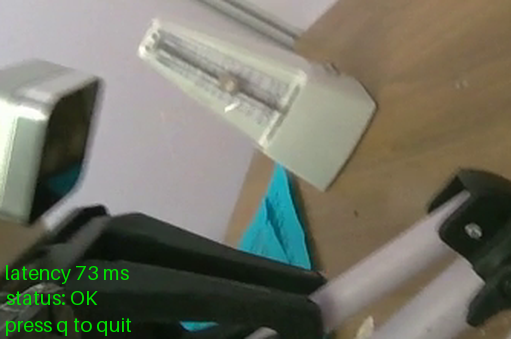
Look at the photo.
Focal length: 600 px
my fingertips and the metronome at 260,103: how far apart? 42.7 centimeters.
